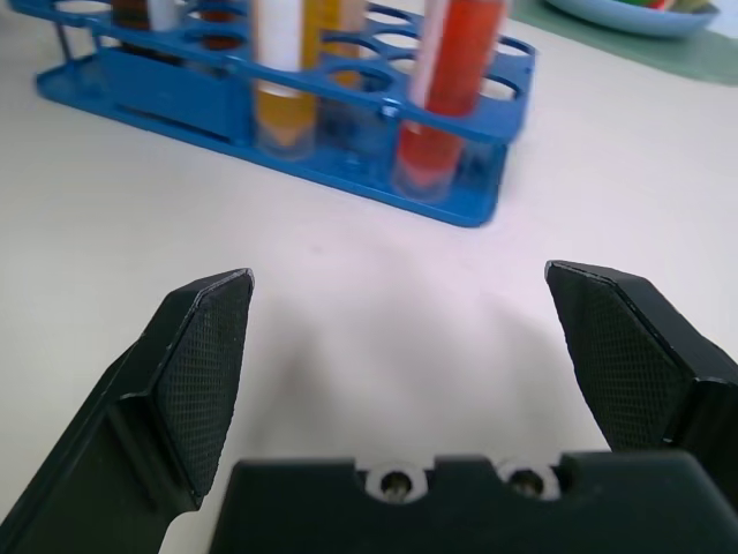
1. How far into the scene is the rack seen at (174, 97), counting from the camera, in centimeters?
20.5 centimeters or so.
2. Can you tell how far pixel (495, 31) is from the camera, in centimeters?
Maybe 16.2 centimeters.
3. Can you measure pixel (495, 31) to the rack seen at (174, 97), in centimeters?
Straight line: 14.1 centimeters.
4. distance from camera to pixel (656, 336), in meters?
It's about 0.067 meters away.
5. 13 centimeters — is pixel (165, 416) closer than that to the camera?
yes
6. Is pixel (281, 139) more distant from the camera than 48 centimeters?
no
